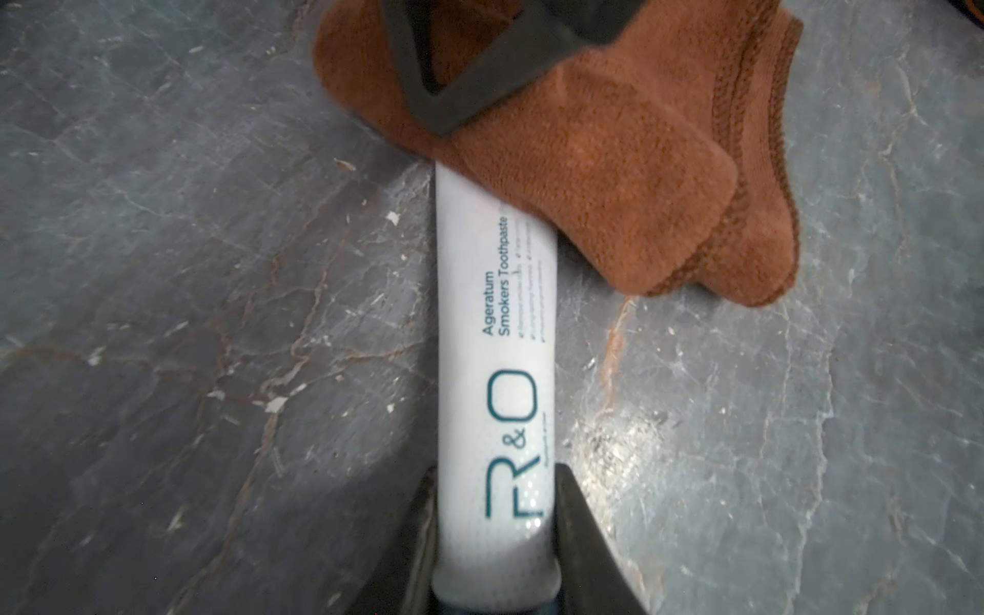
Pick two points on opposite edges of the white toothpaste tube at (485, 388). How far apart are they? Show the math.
Real size: about 3.0 cm
Endpoints: (439, 388), (554, 389)
Size in the image = sqrt((554 - 439)^2 + (389 - 388)^2) = 115 px
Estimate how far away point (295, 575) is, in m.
0.087
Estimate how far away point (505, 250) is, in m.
0.099
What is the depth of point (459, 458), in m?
0.079
